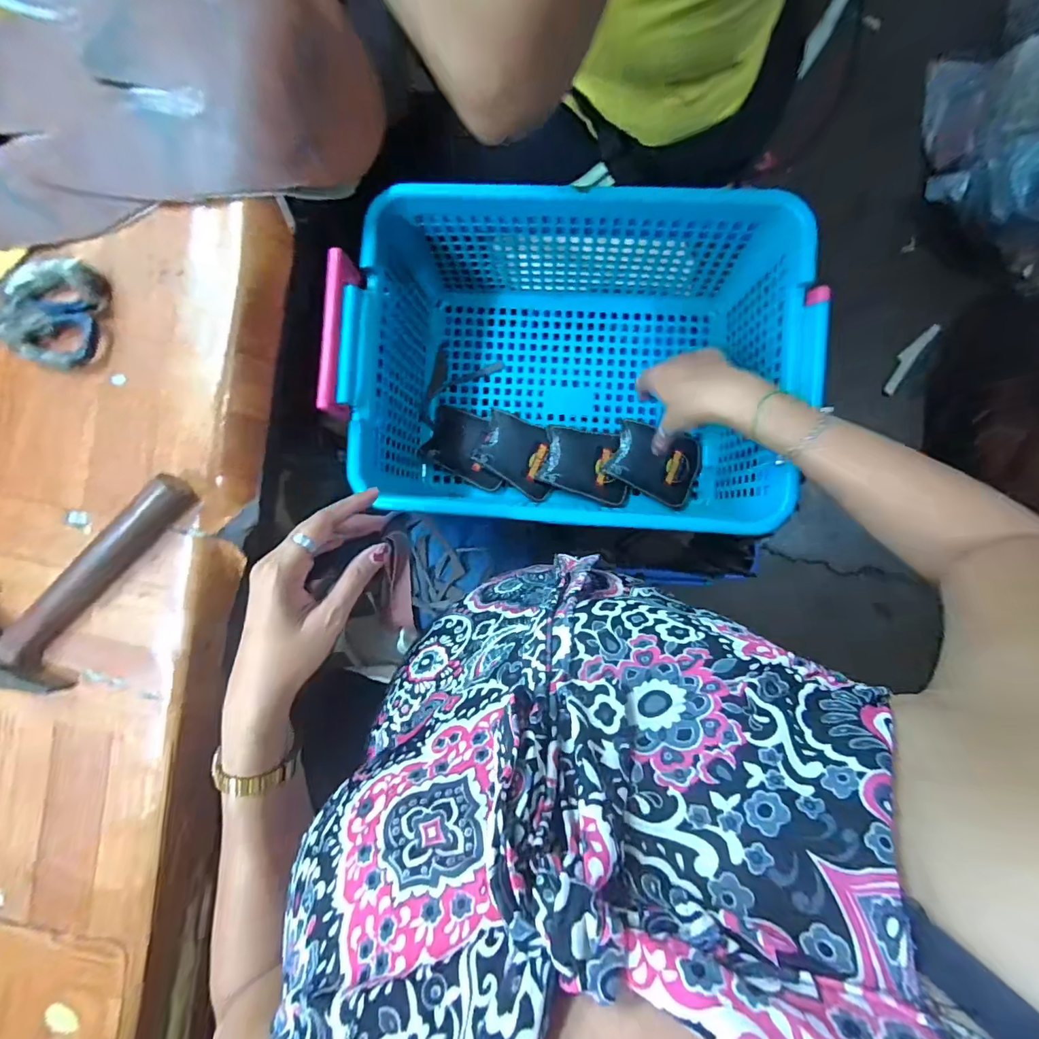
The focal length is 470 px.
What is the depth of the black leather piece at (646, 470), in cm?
57.6
